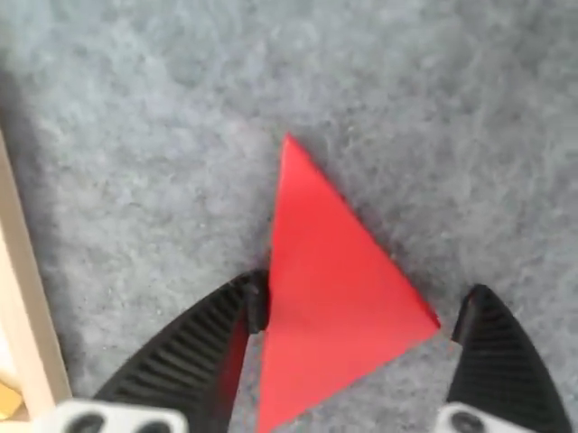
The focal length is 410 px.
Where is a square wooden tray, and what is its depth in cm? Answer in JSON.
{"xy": [31, 358], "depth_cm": 11.9}
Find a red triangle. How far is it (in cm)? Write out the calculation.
Pixel: (348, 313)
Edge pixels: (269, 284), (419, 296)
Span in the image = √((419 − 269)² + (296 − 284)²) = 150 px
Real span ≈ 4.0 cm
Depth = focal length × real span ÷ span in the image = 410 × 4.0 ÷ 150 = 10.9 cm
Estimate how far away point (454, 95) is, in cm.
9.7
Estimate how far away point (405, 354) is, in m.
0.128
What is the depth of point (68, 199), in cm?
11.1
